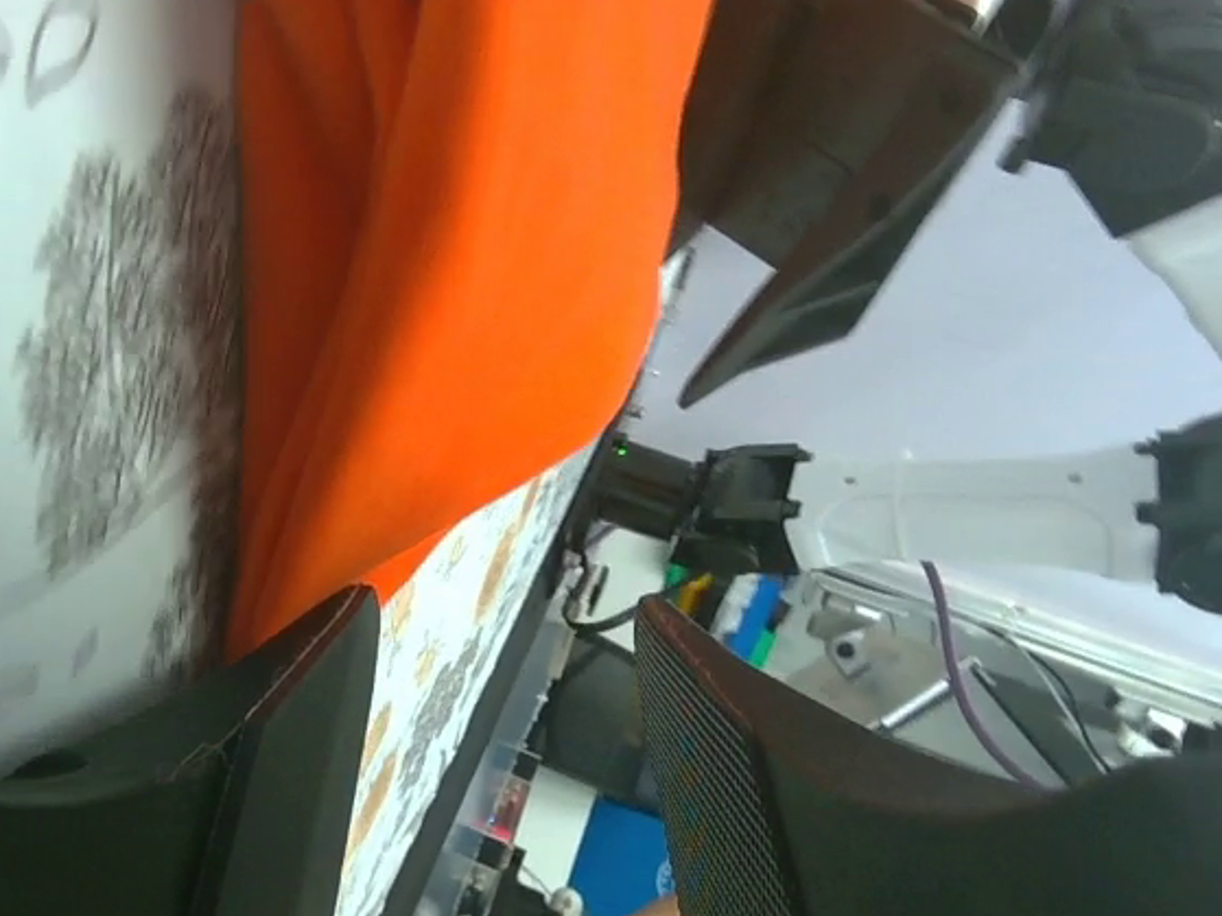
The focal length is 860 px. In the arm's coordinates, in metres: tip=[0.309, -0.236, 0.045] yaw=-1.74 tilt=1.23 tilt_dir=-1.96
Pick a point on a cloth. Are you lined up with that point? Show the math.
Cloth: at (462, 132)
Spot straight below the gripper: (330, 548)
Gap right in the image ≈ 0.019 m
Gap up in the image ≈ 0.080 m
Image right, in the arm's axes = (cos(yaw), sin(yaw)) = (cos(-1.74), sin(-1.74)) = (-0.168, -0.986)
Image up, in the arm's axes = (-sin(yaw), cos(yaw)) = (0.986, -0.168)
Move = gap right × image right + gap up × image up = 0.019 × (-0.168, -0.986) + 0.080 × (0.986, -0.168) = (0.076, -0.032) m
Goal = tip + move = (0.309, -0.236) + (0.076, -0.032) = (0.385, -0.268) m
Distance to move = √(0.076² + (-0.032)²) = 0.082 m
Lined up (within 0.02 m)? 0.082 ≥ 0.02, so no
